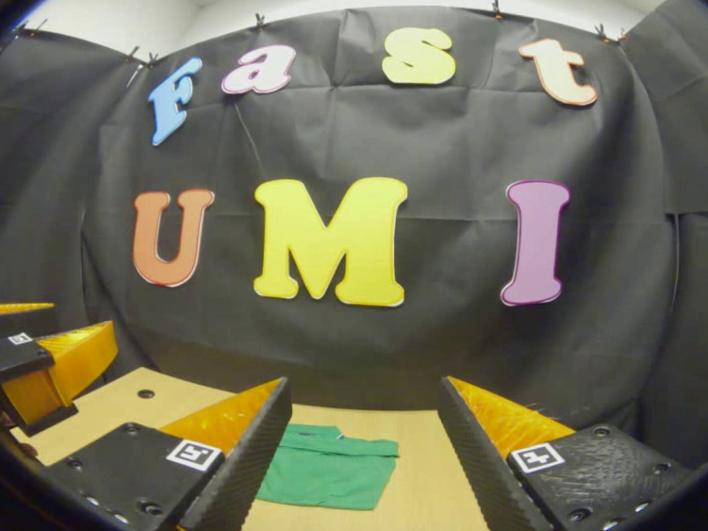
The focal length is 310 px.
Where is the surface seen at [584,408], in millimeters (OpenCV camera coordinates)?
(602, 448, 537)

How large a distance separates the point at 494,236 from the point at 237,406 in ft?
2.012

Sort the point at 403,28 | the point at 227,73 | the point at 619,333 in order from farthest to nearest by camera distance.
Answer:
the point at 227,73, the point at 403,28, the point at 619,333

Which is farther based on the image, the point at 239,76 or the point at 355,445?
the point at 239,76

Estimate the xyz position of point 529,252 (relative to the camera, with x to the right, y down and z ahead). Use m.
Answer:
(0.381, -0.029, 0.577)

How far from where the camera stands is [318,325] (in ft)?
2.200

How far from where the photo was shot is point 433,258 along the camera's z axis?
62.8cm

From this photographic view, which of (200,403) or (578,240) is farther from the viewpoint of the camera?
(200,403)

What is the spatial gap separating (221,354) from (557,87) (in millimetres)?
1247

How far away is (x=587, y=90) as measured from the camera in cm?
52.3

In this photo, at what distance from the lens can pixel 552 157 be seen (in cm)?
57.2

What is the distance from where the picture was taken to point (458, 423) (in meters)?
0.108

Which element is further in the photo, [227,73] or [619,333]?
[227,73]

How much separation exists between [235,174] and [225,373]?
60.4 centimetres

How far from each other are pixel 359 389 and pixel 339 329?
0.655 ft

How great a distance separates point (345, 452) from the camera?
0.529 m

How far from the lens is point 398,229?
63.9 centimetres

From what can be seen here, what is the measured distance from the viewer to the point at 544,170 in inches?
22.74

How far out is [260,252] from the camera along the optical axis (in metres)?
0.693

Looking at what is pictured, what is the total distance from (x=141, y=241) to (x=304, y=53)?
0.818 m

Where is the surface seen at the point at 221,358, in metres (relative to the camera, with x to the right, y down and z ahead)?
(-0.356, 0.285, 0.716)

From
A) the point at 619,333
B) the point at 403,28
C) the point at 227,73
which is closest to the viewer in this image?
the point at 619,333

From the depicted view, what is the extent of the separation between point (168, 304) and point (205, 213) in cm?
30.5
